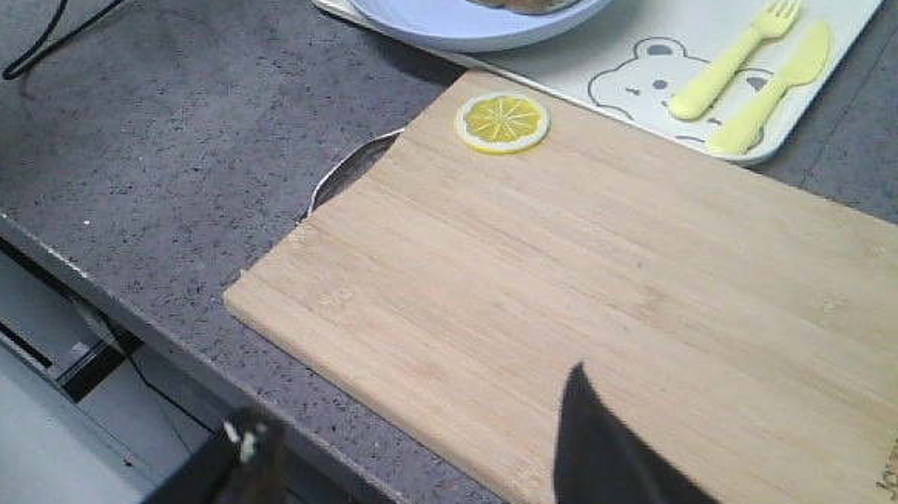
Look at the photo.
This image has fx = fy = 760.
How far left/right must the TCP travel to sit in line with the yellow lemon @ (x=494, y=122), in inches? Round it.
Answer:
2 in to the right
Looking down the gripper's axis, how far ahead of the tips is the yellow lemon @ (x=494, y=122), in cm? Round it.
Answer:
Roughly 37 cm
